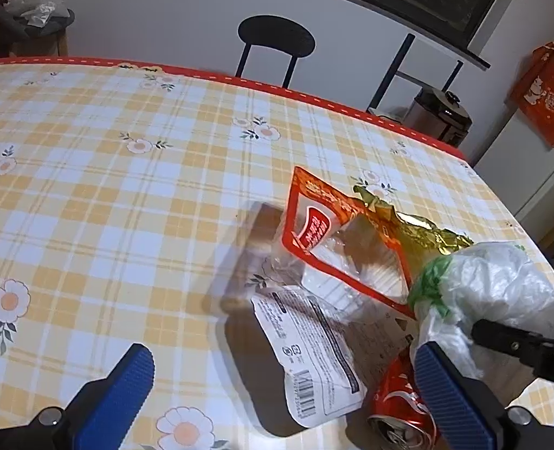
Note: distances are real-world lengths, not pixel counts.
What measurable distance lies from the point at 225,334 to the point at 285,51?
3.225ft

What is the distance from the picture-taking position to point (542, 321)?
16.7 cm

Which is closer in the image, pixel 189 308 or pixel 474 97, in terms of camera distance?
pixel 189 308

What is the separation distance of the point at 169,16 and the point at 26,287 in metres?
1.20

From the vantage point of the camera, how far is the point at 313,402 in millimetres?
195

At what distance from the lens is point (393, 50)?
131.5 cm

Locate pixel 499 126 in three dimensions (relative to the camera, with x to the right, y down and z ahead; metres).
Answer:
(1.401, -0.663, 1.722)

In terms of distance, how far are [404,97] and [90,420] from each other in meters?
1.76

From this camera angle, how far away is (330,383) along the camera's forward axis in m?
0.20

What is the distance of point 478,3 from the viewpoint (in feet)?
4.07

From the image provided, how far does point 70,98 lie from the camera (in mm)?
394

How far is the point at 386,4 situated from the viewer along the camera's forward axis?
3.926 feet

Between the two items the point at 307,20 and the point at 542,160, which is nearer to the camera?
the point at 307,20

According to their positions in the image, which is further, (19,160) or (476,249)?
(19,160)

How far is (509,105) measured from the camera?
1.60 meters

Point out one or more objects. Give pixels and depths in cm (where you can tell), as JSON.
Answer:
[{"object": "yellow-and-white checked floral tablecloth", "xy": [69, 179], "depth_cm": 29.9}, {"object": "crushed red soda can", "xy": [400, 418], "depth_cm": 18.4}, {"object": "red-edged clear snack pouch", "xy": [340, 239]}, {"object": "white barcode label", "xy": [313, 364], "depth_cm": 20.9}, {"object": "black round-seated stool", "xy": [275, 38], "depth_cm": 95.3}, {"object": "crumpled gold foil wrapper", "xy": [411, 228], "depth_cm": 33.1}]

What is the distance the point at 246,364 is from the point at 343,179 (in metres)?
0.28

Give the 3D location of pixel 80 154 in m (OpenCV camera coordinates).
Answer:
(-0.223, -0.085, 0.328)
